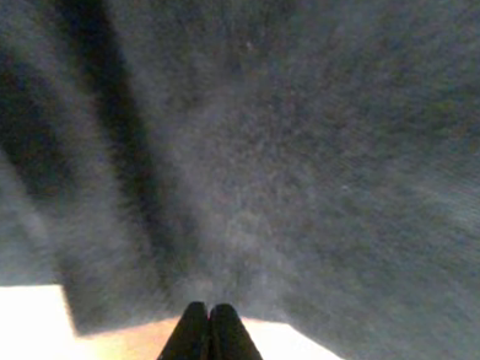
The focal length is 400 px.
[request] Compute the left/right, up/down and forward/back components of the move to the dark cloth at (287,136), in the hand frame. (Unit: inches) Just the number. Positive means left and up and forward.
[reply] [-0.8, +1.5, +1.1]
